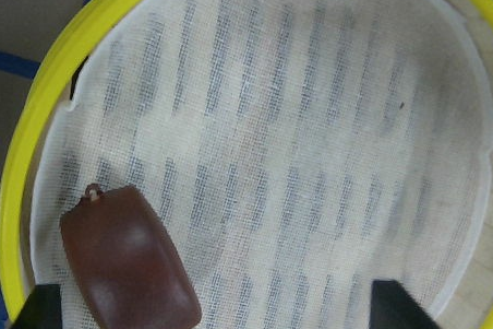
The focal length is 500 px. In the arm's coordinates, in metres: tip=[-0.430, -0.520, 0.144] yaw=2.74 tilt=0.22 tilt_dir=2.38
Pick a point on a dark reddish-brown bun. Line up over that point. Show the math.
Dark reddish-brown bun: at (129, 268)
Where the gripper would land: (173, 222)
Error right in the image ~ -0.023 m
Error up in the image ~ -0.001 m
Image right, in the arm's axes = (cos(yaw), sin(yaw)) = (cos(2.74), sin(2.74)) = (-0.920, 0.391)
Image up, in the arm's axes = (-sin(yaw), cos(yaw)) = (-0.391, -0.920)
Move = error right * image right + error up * image up = -0.023 * (-0.920, 0.391) + (-0.001) * (-0.391, -0.920) = (0.022, -0.008) m
Target = tip + move = (-0.430, -0.520) + (0.022, -0.008) = (-0.408, -0.528) m
Length of the move = sqrt(0.022**2 + (-0.008)**2) = 0.023 m
Lined up before moving (within 0.02 m)? 0.023 >= 0.02, so no
